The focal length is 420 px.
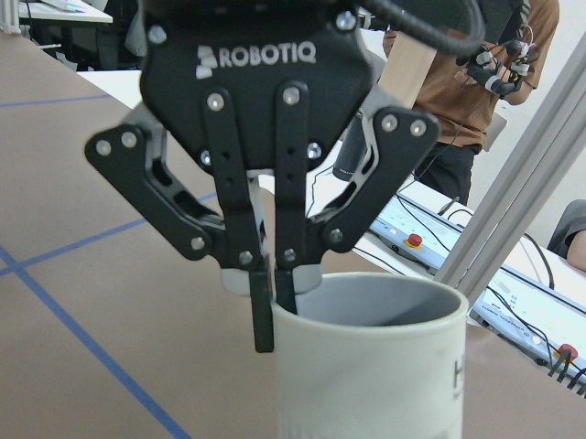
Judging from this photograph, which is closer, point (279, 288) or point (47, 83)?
point (279, 288)

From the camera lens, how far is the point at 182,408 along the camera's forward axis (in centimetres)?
39.4

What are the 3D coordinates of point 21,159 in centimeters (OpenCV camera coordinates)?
(-41.7, -9.0, 64.6)

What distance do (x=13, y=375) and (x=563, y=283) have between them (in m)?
1.118

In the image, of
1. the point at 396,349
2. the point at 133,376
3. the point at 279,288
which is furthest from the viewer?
the point at 133,376

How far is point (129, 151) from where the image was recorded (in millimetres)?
152

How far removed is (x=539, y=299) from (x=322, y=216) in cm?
88.3

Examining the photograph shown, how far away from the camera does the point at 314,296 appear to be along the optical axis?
0.642 ft

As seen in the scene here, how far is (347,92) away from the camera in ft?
0.461

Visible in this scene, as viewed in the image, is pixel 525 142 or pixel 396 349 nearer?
pixel 396 349

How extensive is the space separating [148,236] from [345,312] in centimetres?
44.2

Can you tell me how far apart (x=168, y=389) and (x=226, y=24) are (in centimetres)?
36.8

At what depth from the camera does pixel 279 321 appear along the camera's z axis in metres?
0.160

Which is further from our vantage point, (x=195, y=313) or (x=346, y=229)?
(x=195, y=313)

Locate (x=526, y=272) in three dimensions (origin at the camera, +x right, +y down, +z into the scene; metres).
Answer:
(0.564, 0.131, 1.026)

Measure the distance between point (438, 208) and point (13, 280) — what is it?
39.28 inches

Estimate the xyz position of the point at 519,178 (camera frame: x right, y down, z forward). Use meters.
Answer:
(0.264, -0.046, 0.495)

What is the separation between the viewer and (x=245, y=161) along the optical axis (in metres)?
0.152

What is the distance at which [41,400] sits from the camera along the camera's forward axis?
365 millimetres

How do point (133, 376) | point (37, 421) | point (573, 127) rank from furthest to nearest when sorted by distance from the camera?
point (573, 127) > point (133, 376) > point (37, 421)

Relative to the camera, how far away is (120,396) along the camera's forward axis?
15.25 inches

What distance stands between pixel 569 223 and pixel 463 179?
1.188ft

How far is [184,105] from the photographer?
0.146m
